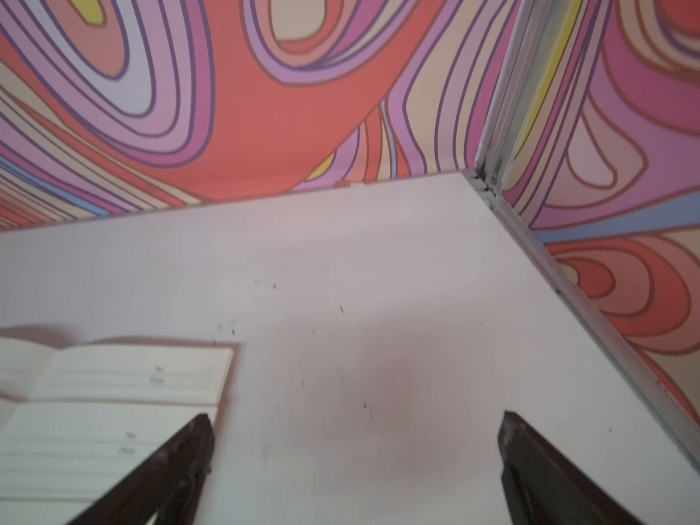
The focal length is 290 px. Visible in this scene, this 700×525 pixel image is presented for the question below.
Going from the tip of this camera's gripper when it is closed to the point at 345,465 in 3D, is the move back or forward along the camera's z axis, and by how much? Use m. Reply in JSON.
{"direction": "forward", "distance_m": 0.099}

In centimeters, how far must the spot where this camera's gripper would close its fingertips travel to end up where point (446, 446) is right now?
13.7

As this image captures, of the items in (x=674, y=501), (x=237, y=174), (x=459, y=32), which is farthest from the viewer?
(x=237, y=174)

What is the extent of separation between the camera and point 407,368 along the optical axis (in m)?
0.234

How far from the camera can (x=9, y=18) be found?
275mm

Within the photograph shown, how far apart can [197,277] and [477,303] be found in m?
0.278

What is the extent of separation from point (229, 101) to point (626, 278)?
44.6 cm

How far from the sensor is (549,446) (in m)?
0.073

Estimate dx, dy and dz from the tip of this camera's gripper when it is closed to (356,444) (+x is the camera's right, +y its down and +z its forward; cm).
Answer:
(0.1, 6.6, 10.6)

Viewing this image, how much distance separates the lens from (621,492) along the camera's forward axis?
0.589 ft

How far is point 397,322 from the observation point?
0.859 feet

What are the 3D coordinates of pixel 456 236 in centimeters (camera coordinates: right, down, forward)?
(12.2, -2.8, 33.3)

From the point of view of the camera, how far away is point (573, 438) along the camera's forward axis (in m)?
0.199

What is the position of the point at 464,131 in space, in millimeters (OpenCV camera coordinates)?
(163, -174, 414)

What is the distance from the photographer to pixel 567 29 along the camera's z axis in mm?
293

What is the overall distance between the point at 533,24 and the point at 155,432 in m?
0.505

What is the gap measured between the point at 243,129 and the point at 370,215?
0.608ft

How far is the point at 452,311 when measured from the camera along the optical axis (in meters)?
0.267

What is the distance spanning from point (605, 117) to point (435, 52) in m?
0.188

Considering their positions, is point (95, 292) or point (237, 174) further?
point (237, 174)

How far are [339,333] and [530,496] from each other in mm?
189

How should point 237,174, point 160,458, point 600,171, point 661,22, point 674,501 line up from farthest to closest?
point 237,174, point 600,171, point 661,22, point 674,501, point 160,458

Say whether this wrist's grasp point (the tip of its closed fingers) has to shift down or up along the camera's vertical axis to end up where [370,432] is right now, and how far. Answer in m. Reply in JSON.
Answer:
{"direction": "down", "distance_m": 0.061}

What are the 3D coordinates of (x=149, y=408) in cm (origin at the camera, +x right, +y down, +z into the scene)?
(-14.4, 9.8, 21.6)

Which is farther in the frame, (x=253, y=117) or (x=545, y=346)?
(x=253, y=117)

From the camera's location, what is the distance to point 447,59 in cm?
34.9

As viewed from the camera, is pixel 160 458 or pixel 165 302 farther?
pixel 165 302
